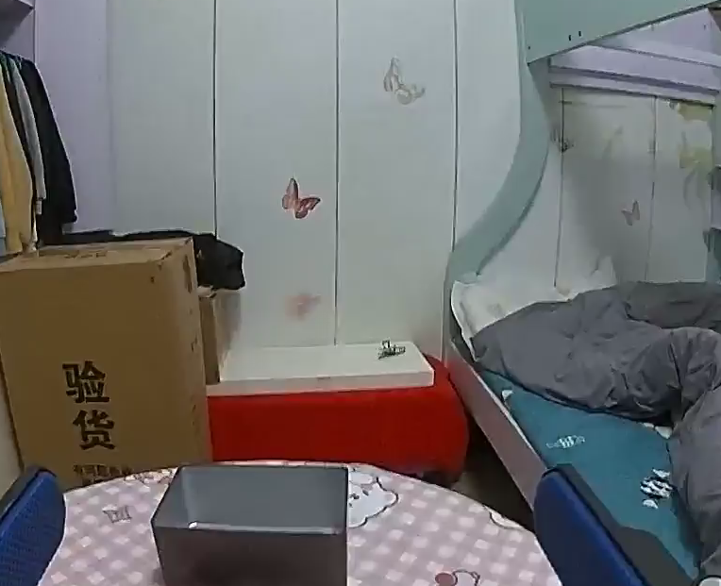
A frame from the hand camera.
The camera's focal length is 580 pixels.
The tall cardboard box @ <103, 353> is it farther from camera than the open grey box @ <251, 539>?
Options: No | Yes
Yes
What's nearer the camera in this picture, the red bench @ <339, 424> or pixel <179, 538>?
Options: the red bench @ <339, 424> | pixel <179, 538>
pixel <179, 538>
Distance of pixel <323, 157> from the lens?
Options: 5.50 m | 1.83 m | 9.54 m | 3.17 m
1.83 m
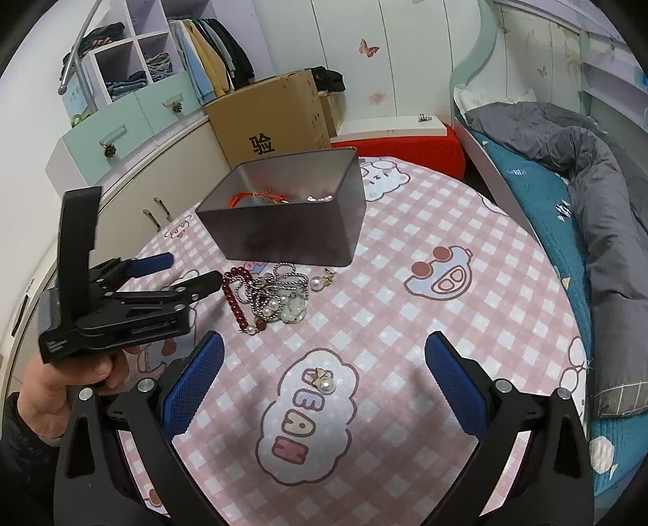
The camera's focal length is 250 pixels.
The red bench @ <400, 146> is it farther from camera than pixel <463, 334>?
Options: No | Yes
Yes
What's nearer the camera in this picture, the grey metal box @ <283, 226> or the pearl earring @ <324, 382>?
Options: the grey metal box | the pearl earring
the pearl earring
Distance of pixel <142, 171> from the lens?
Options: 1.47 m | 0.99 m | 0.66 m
0.66 m
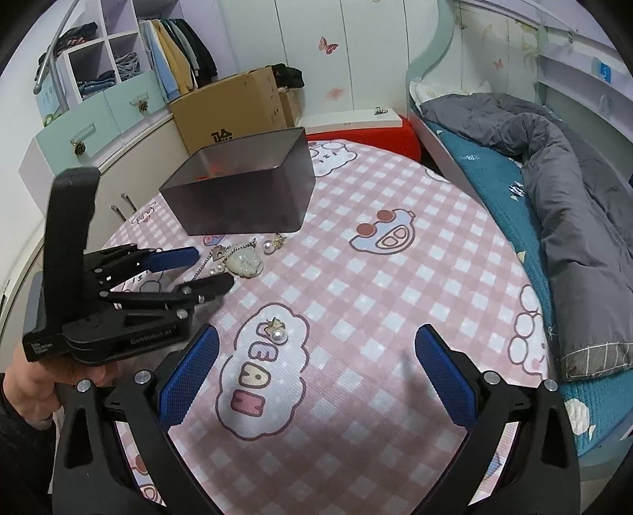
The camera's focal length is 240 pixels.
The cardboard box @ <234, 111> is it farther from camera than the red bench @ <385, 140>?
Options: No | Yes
No
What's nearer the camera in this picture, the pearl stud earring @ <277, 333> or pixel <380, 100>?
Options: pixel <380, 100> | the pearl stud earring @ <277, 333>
the pearl stud earring @ <277, 333>
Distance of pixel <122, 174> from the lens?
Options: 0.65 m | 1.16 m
0.65 m
